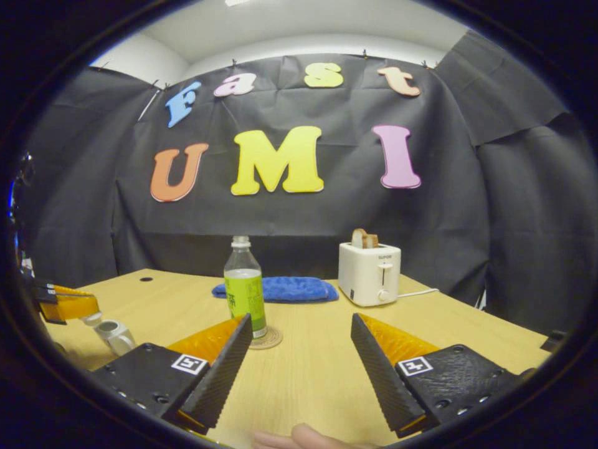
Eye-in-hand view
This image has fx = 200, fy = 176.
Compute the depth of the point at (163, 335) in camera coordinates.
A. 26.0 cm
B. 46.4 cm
A

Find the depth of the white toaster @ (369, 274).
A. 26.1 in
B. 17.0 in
B

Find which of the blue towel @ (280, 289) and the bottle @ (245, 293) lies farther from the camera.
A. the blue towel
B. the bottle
A

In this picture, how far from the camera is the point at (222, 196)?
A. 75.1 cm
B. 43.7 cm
A

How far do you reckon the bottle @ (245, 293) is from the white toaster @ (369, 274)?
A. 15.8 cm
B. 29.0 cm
B

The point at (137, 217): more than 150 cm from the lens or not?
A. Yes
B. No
B

